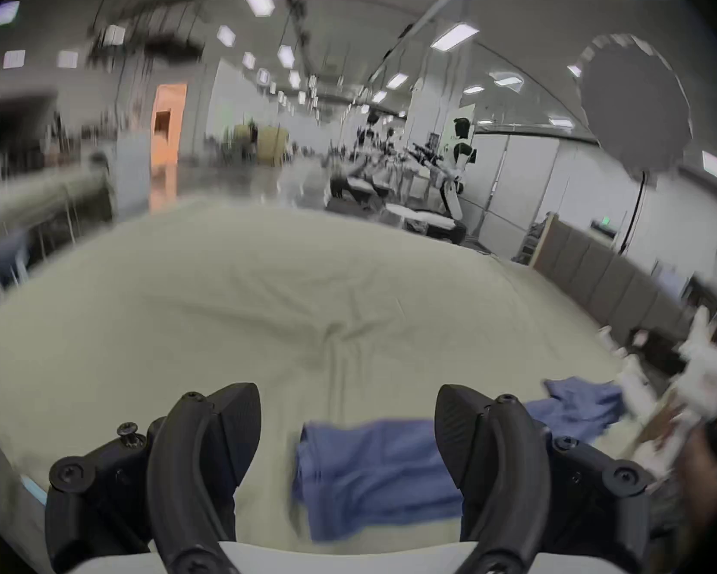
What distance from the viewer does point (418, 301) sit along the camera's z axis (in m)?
0.58

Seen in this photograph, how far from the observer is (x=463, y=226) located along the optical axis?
2740 millimetres

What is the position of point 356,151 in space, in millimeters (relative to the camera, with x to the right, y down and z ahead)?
(-21, -2216, 3631)

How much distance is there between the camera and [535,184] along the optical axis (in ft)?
7.85

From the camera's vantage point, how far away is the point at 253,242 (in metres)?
0.63

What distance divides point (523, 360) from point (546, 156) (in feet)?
10.17

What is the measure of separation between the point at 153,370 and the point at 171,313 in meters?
0.12

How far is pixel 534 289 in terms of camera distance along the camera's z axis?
0.97 metres

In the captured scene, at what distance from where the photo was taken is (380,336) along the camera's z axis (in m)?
0.43

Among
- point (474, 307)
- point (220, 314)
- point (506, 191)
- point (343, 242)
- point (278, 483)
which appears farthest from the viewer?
point (506, 191)

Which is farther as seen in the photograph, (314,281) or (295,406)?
(314,281)

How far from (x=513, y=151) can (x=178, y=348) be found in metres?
4.07

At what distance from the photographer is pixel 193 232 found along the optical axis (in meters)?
0.59

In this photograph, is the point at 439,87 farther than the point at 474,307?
Yes

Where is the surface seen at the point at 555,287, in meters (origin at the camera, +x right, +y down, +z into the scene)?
(1.138, 0.010, 1.124)

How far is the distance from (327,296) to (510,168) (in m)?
3.69

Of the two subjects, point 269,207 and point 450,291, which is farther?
point 269,207

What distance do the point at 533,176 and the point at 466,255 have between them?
8.261 ft

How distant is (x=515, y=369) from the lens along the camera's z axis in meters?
0.44

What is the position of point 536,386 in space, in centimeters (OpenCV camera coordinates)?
(37.9, 21.3, 40.5)

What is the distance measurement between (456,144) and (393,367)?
2.77 metres

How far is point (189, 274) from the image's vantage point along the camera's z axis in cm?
42.4

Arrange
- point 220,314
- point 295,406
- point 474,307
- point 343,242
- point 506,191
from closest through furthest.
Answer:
point 295,406 < point 220,314 < point 474,307 < point 343,242 < point 506,191
